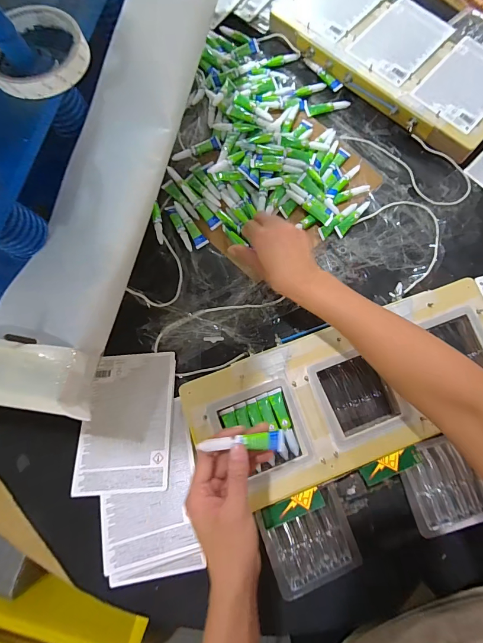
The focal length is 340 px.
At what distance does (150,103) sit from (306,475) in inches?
18.20

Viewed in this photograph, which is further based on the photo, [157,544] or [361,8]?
[361,8]

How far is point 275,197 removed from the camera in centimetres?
49.2

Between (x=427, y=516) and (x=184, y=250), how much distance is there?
478 millimetres

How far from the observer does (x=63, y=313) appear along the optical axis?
33.2 centimetres

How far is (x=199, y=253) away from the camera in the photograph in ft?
1.67

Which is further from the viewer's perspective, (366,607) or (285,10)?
(285,10)

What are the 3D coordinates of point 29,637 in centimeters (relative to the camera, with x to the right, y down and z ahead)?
(-34.8, 52.4, 62.3)

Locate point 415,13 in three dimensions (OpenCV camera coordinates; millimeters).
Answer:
(307, -543, 536)

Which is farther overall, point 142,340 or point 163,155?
point 142,340

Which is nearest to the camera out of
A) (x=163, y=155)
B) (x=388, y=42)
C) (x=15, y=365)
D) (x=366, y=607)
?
(x=15, y=365)

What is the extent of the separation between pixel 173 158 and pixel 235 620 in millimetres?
569

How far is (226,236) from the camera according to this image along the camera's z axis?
504 mm

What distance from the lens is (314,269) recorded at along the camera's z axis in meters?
0.39

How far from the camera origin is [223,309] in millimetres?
491

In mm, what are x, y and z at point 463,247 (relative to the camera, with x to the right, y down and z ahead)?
(347, -115, 490)

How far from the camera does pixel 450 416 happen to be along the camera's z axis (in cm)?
30.3

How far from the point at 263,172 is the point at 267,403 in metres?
0.34

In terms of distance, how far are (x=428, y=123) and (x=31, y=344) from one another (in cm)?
61.7

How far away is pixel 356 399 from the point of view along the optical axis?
432 mm

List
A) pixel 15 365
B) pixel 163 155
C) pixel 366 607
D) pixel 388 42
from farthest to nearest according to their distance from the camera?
pixel 388 42, pixel 366 607, pixel 163 155, pixel 15 365

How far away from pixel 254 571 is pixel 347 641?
250 millimetres

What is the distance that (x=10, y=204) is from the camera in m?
0.30
